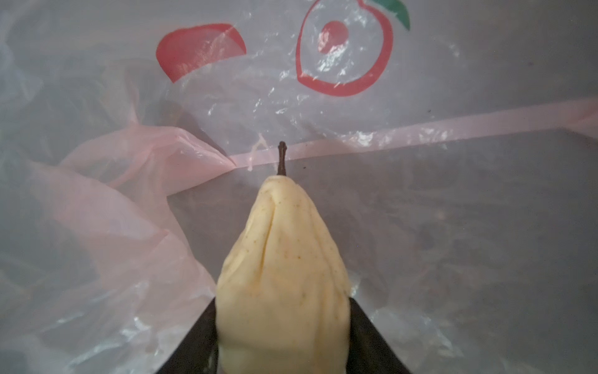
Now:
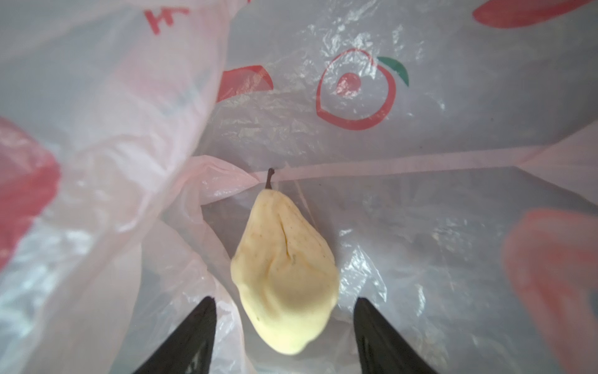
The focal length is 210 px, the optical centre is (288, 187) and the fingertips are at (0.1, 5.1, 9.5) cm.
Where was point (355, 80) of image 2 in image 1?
[341, 30]
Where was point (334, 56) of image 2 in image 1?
[313, 1]
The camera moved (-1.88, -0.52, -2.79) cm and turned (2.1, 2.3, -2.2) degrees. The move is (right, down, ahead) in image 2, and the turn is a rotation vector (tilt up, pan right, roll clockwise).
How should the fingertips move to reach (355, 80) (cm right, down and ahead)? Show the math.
Match in image 1: (341, 30)
Lens distortion: small
Without the rotation = (341, 30) rotated by (-2.1, -2.3, 2.2) degrees = (336, 45)
Disparity in y = 45 - 80 = -35 px
Pixels from centre = 45 - 187 = -142 px
Depth = (focal length * move down - pixels from centre * move ahead) / disparity = (210 * (-0.52) - (-142) * (-2.79)) / (-35) = (-109.2 - 396.18) / (-35) = -505.38 / (-35) = 14.4 cm
Right of the camera: about 4.7 cm
Down from the camera: about -6.9 cm
Offset = (right, down, depth) - fingertips = (4.7, -6.9, 14.4) - (0.1, 5.1, 9.5) = (4.6, -12.0, 4.9) cm
Is that point where the fingertips would close? no
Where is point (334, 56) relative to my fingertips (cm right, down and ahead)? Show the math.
Match in image 1: (313, 1)
Lens distortion: small
Without the rotation = (313, 1) rotated by (-2.1, -2.3, 2.2) degrees = (311, 16)
Disparity in y = 16 - 56 = -40 px
Pixels from centre = 16 - 187 = -171 px
Depth = (focal length * move down - pixels from centre * move ahead) / disparity = (210 * (-0.52) - (-171) * (-2.79)) / (-40) = (-109.2 - 477.09) / (-40) = -586.29 / (-40) = 14.7 cm
Right of the camera: about 3.2 cm
Down from the camera: about -8.5 cm
Offset = (right, down, depth) - fingertips = (3.2, -8.5, 14.7) - (0.1, 5.1, 9.5) = (3.1, -13.6, 5.2) cm
Is that point where the fingertips would close? no
